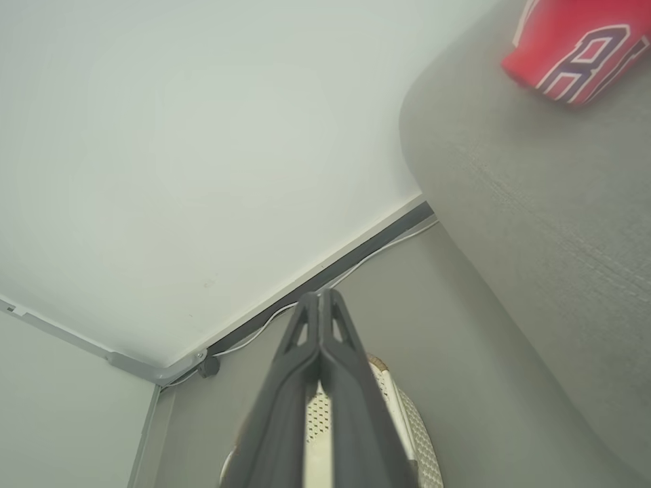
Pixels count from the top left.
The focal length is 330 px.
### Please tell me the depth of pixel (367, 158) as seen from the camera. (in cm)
69.4

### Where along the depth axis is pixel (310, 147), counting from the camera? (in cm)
65.9

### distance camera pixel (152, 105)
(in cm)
56.7

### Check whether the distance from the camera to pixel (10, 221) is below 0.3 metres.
no

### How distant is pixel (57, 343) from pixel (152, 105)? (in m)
0.659

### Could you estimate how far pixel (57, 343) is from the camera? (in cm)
79.9

